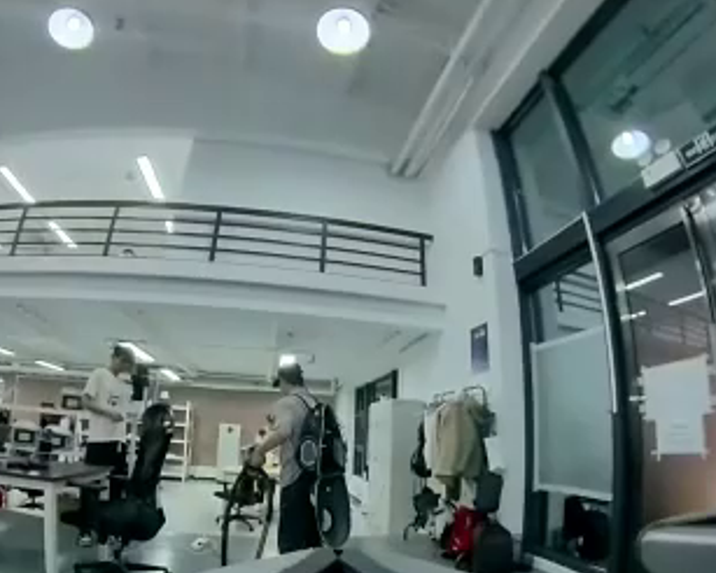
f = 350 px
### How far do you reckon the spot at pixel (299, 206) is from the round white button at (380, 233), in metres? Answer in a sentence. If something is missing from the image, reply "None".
None

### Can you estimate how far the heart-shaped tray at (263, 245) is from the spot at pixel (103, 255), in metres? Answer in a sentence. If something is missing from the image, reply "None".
None

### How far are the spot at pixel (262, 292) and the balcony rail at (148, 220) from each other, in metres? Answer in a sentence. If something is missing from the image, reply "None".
The distance separating the spot at pixel (262, 292) and the balcony rail at (148, 220) is roughly 1.78 meters.

